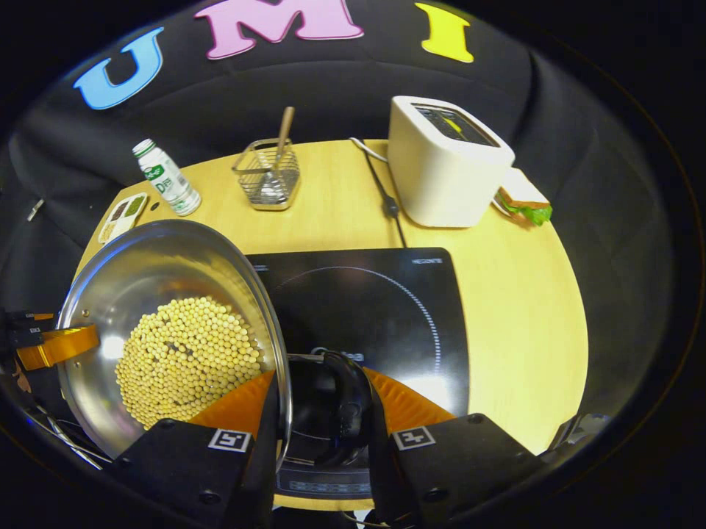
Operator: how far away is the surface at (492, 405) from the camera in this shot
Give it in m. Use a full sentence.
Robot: The surface at (492, 405) is at a depth of 0.205 meters.
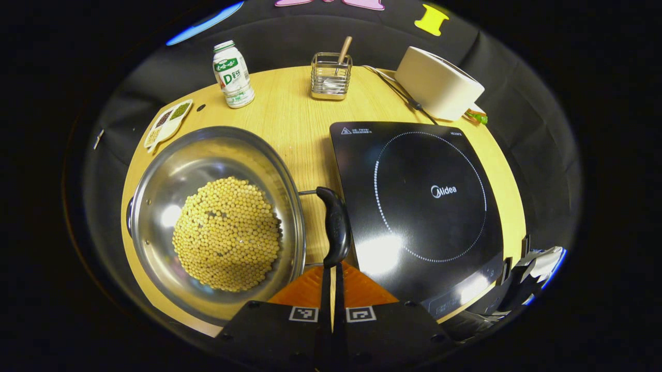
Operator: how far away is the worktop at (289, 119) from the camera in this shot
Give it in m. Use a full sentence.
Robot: The worktop at (289, 119) is at a depth of 0.271 meters.
